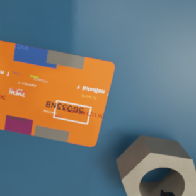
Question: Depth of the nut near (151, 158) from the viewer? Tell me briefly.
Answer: The nut near (151, 158) sits 13.7 cm from the camera.

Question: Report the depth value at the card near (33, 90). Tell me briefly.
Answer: From where the picture was taken, the card near (33, 90) is about 14.0 cm away.

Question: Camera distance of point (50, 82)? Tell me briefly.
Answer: From where the picture was taken, point (50, 82) is about 13.9 cm away.

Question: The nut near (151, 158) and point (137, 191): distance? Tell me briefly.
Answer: distance from the nut near (151, 158) to point (137, 191) is roughly 2.2 cm

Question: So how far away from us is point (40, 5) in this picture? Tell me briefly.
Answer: From where the picture was taken, point (40, 5) is about 12.7 cm away.

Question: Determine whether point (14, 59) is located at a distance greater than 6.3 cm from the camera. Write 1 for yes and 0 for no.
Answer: 1

